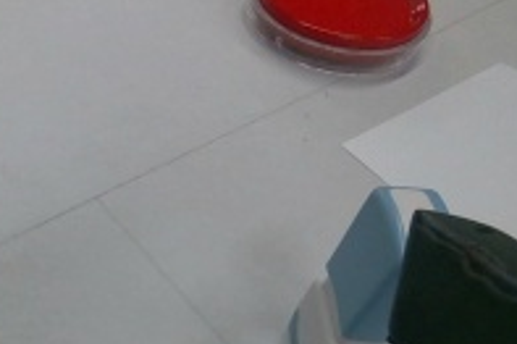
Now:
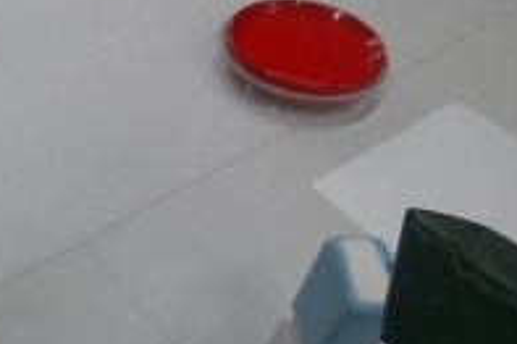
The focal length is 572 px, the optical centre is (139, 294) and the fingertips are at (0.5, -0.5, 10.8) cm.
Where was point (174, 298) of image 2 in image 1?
[195, 257]
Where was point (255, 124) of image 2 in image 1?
[285, 79]
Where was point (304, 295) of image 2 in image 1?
[341, 255]
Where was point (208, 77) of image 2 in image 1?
[235, 28]
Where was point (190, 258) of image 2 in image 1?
[213, 217]
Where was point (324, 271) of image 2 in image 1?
[367, 226]
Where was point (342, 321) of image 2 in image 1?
[389, 279]
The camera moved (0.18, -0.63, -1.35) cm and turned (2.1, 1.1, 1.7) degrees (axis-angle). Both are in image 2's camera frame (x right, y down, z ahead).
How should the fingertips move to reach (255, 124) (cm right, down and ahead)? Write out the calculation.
Match in image 1: (285, 79)
Lens distortion: small
Corrected for the turn = (285, 79) rotated by (-2.1, -1.1, -1.7) degrees = (266, 100)
Shift in y = 100 − 124 = -24 px
Pixels from centre = 100 − 294 = -194 px
Depth = (focal length × move down − pixels from centre × move ahead) / shift = (572 × (-0.63) − (-194) × (-1.35)) / (-24) = (-360.36 − 261.9) / (-24) = -622.26 / (-24) = 25.9 cm
Right of the camera = (x − centre x) × depth / focal length = (255 − 139) × 25.9 / 572 = 5.3 cm
Down from the camera = (y − centre y) × depth / focal length = (124 − 294) × 25.9 / 572 = -7.7 cm
From the fingertips = (right, down, depth) − fingertips = (5.3, -7.7, 25.9) − (0.5, -0.5, 10.8) = (4.8, -7.2, 15.1) cm
Would the fingertips close on that exact spot? no
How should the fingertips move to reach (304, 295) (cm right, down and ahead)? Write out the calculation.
Match in image 1: (341, 255)
Lens distortion: small
Corrected for the turn = (341, 255) rotated by (-2.1, -1.1, -1.7) degrees = (327, 270)
Shift in y = 270 − 295 = -25 px
Pixels from centre = 270 − 294 = -24 px
Depth = (focal length × move down − pixels from centre × move ahead) / shift = (572 × (-0.63) − (-24) × (-1.35)) / (-25) = (-360.36 − 32.4) / (-25) = -392.76 / (-25) = 15.7 cm
Right of the camera = (x − centre x) × depth / focal length = (304 − 139) × 15.7 / 572 = 4.5 cm
Down from the camera = (y − centre y) × depth / focal length = (295 − 294) × 15.7 / 572 = 0.0 cm
From the fingertips = (right, down, depth) − fingertips = (4.5, 0.0, 15.7) − (0.5, -0.5, 10.8) = (4.0, 0.5, 4.9) cm
Would the fingertips close on that exact spot? no
